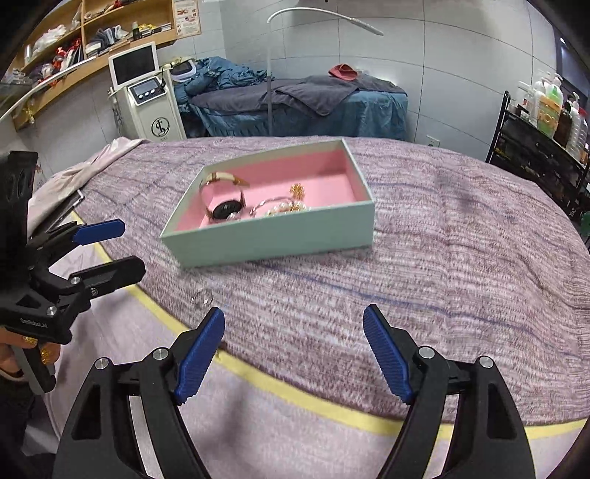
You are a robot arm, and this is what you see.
(1) The surface at 114,255 and the surface at 405,282: which of them is farther from the lens?
Solution: The surface at 114,255
(2) So how far away from us is the surface at 256,235 in this picture? A rough figure will do. Say it as you would aloud.
Solution: Nineteen centimetres
(3) Range to the surface at 243,316? A rough figure will do. Say it as you would aloud.
Solution: Seventeen centimetres
(4) i need the depth for the surface at 422,81
A rough figure will do. Say it as you would aloud.
Solution: Eighty-three centimetres
